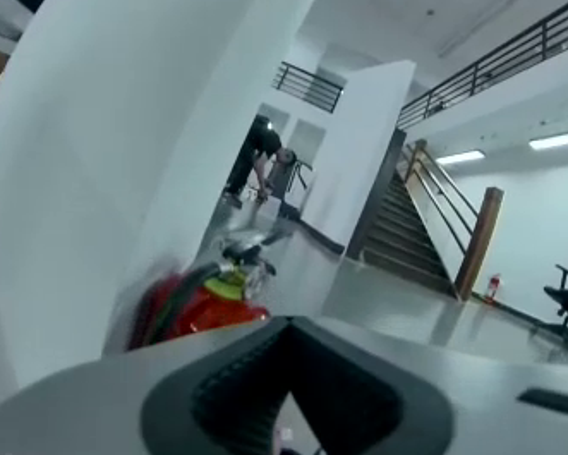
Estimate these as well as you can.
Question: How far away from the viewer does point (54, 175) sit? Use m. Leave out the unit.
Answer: 0.160

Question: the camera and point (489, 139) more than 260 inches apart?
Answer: No.

